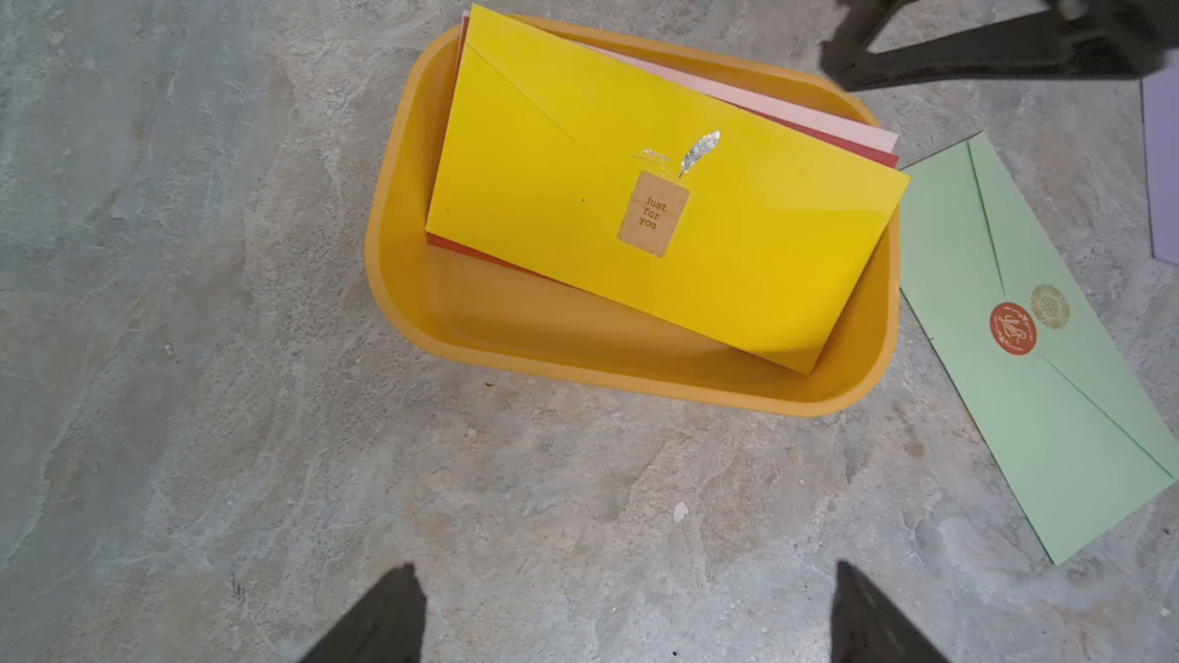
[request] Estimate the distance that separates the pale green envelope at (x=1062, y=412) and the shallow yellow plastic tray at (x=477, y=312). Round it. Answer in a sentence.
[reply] The Euclidean distance from the pale green envelope at (x=1062, y=412) to the shallow yellow plastic tray at (x=477, y=312) measures 13 in.
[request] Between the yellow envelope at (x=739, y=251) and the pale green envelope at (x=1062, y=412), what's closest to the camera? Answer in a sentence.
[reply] Of the yellow envelope at (x=739, y=251) and the pale green envelope at (x=1062, y=412), the camera is closer to the yellow envelope.
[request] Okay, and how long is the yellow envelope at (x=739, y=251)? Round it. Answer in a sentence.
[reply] In the real world, the longest dimension of the yellow envelope at (x=739, y=251) is about 8 in.
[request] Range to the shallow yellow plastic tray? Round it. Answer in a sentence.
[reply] The camera depth at the shallow yellow plastic tray is 12 in.
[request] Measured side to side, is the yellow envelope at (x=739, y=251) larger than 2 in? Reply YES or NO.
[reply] YES
